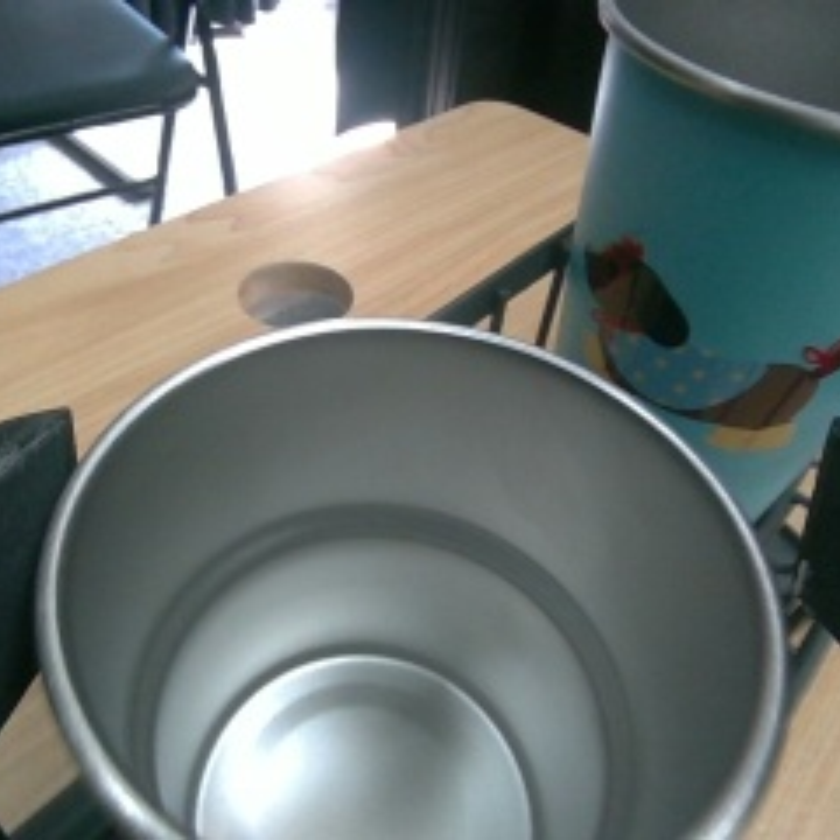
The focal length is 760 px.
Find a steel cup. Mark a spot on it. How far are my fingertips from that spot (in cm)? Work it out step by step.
Where the fingertips would meet: at (435, 471), depth: about 11.4 cm
Steel cup: at (400, 596), depth: about 11.6 cm
Forward = object depth - fingertip depth = 11.6 - 11.4 = 0.2 cm
Right of the fingertips: about -0.5 cm
Down from the fingertips: about 1.9 cm
Total distance = sqrt(forward^2 + right^2 + down^2) = sqrt(0.2^2 + (-0.5)^2 + 1.9^2) = 2.0 cm
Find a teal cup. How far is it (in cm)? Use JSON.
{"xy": [838, 229], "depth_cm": 11.3}
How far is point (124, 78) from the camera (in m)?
0.889
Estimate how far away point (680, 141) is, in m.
0.119
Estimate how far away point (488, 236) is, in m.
0.378
